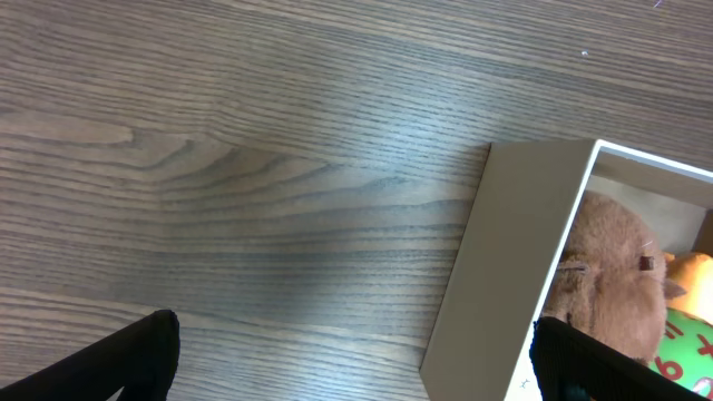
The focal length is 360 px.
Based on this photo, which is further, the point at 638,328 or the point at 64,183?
the point at 64,183

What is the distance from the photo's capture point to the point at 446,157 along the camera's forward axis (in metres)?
0.258

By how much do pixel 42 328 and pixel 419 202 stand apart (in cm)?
28.0

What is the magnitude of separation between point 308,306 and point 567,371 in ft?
0.681

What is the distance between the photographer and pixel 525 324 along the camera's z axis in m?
0.171

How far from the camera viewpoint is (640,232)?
17.7 cm

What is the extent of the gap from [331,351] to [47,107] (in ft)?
0.835

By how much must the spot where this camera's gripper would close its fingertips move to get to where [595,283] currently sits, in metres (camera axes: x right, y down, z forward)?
(0.114, 0.005, 0.075)

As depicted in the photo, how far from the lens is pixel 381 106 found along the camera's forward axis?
0.249 meters

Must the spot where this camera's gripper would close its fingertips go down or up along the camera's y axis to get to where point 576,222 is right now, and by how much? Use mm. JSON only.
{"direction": "up", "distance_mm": 23}

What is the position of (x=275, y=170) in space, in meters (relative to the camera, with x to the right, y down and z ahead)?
(-0.057, -0.021, 0.249)

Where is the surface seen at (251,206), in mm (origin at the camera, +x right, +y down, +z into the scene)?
(-74, 3, 252)

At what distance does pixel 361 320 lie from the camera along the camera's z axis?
0.270 metres

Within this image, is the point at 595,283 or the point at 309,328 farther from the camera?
the point at 309,328

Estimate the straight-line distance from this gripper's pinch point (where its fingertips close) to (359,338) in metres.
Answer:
0.190

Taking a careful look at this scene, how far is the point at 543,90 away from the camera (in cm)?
25.6

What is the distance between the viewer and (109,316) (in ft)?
0.835

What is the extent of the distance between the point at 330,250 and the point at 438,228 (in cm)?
8.0

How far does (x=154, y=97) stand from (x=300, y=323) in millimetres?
186

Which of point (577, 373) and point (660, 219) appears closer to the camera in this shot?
point (577, 373)

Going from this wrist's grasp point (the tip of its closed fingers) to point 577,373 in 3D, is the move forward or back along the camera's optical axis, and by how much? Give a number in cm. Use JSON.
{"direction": "back", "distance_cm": 2.0}

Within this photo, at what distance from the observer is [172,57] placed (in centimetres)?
23.4

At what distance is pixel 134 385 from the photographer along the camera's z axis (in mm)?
80

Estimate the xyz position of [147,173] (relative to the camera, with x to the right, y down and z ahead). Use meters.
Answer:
(-0.142, -0.019, 0.243)

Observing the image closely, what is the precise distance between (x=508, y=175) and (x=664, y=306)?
99 mm

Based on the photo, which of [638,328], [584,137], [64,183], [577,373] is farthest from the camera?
[584,137]

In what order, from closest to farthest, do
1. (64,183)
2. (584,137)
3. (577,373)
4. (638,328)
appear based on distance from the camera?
(577,373), (638,328), (64,183), (584,137)
